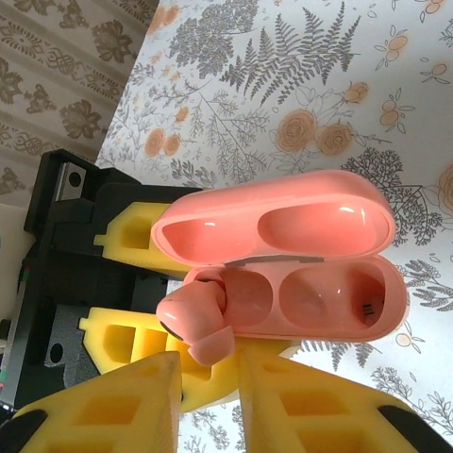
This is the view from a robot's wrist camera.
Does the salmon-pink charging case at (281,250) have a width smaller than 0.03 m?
no
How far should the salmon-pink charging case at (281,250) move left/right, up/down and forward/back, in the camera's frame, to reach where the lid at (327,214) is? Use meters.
0.009 m right, 0.008 m up, 0.008 m back
